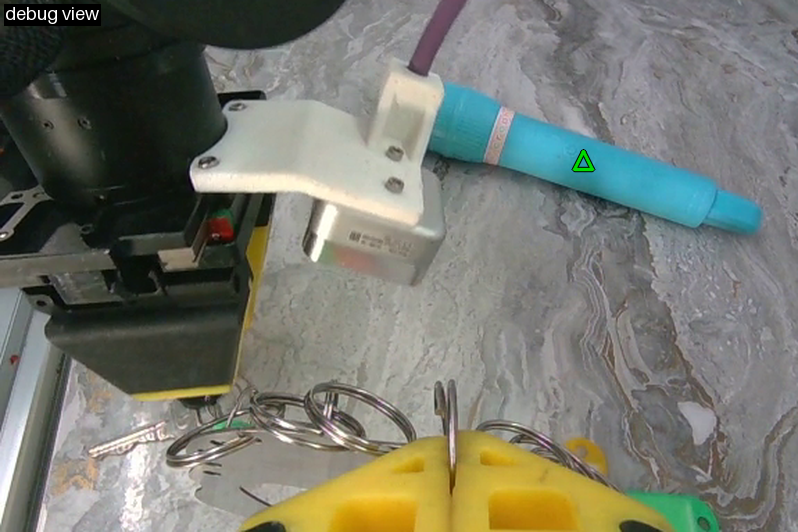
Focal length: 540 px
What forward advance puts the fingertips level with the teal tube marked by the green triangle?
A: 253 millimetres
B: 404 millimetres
A
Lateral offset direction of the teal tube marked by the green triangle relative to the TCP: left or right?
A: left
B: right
B
